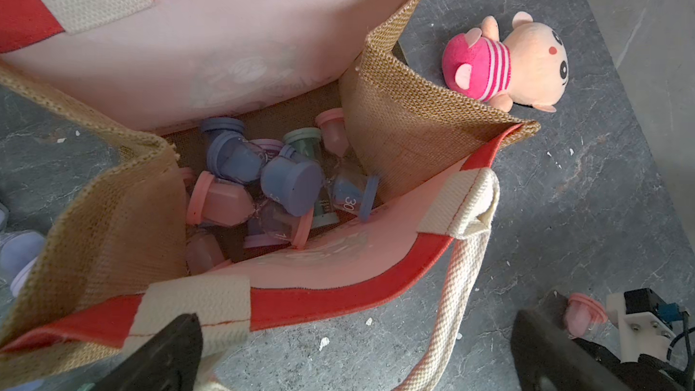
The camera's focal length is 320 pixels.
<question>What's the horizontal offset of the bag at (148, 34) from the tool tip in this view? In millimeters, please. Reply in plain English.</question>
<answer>I'd say 110 mm to the left.</answer>
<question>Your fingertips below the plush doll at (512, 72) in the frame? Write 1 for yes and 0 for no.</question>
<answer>1.</answer>
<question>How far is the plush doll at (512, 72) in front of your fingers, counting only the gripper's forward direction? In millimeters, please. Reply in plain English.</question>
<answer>364 mm from the fingertips.</answer>
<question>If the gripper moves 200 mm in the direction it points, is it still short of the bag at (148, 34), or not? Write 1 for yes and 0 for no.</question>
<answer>0</answer>
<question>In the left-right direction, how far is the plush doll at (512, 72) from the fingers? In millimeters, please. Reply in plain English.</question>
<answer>Best guess: 207 mm to the right.</answer>
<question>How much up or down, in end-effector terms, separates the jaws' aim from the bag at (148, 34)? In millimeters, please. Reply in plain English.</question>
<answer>A correction of 64 mm up.</answer>
